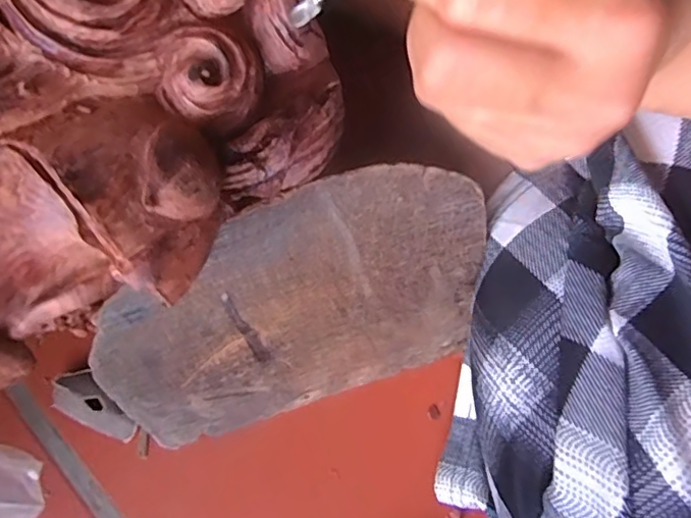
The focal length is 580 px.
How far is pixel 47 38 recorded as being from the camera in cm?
17.4

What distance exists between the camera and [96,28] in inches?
7.02

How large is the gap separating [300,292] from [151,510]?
0.565 feet

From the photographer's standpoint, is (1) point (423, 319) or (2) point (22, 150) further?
(1) point (423, 319)

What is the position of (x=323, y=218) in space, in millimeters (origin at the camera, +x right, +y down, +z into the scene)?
(-10, -18, 252)

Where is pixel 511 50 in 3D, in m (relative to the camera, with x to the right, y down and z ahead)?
(0.041, -0.051, 0.141)

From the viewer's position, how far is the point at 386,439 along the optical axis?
0.342 meters

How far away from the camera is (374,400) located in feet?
1.139

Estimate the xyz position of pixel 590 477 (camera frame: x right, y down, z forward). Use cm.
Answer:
(8.8, 7.9, 20.8)

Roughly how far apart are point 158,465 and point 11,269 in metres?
0.204

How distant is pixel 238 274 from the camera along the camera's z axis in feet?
0.845

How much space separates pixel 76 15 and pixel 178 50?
0.032 meters

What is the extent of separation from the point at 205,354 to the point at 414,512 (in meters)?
0.154

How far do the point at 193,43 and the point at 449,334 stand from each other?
20.5 centimetres

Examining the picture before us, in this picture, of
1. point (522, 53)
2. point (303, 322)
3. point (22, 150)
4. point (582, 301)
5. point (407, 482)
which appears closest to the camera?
point (522, 53)

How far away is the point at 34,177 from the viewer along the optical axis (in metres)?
0.174

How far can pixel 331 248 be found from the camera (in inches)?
10.25

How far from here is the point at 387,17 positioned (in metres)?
0.443

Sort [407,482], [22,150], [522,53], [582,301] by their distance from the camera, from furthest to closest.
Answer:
1. [407,482]
2. [582,301]
3. [22,150]
4. [522,53]

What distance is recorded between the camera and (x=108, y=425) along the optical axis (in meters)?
0.344

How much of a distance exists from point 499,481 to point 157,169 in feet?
0.615

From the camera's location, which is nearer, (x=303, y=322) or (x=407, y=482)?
(x=303, y=322)

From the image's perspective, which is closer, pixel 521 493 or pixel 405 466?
pixel 521 493
